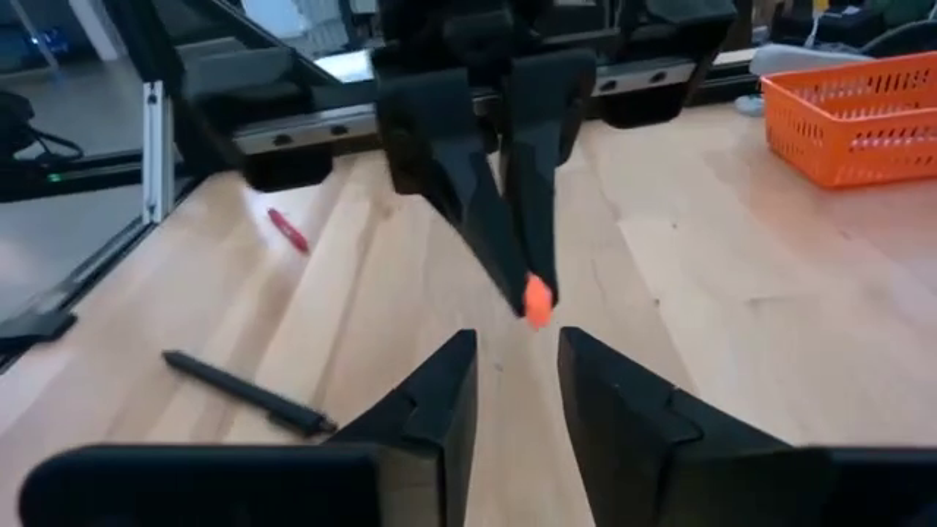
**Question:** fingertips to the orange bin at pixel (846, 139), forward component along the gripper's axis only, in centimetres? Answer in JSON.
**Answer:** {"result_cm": 22.6}

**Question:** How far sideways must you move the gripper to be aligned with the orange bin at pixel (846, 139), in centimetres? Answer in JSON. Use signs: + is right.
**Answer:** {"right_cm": 23.9}

